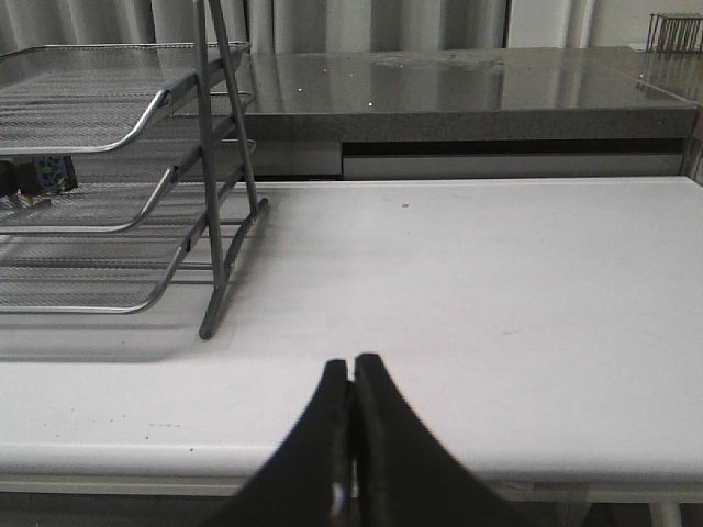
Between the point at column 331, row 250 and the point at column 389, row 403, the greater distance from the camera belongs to the point at column 331, row 250.
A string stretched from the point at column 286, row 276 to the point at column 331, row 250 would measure 3 inches.
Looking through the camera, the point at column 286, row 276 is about 21 inches away.
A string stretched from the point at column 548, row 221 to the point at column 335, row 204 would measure 10 inches.
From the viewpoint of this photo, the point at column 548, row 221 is 24 inches away.
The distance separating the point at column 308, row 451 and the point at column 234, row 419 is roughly 12 inches.
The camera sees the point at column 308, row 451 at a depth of 3 inches.
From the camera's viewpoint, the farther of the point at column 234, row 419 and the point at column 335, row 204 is the point at column 335, row 204.
